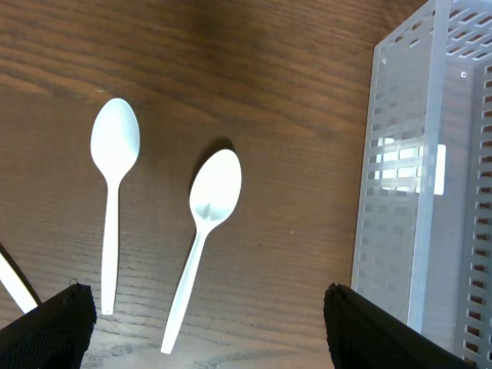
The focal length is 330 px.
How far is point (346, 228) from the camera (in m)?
0.290
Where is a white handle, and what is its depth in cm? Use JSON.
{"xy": [3, 270], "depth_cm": 25.0}
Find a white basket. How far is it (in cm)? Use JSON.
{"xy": [443, 272], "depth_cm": 30.0}
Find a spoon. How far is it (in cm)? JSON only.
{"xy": [217, 182], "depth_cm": 26.4}
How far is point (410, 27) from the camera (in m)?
0.248
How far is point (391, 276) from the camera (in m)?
0.235
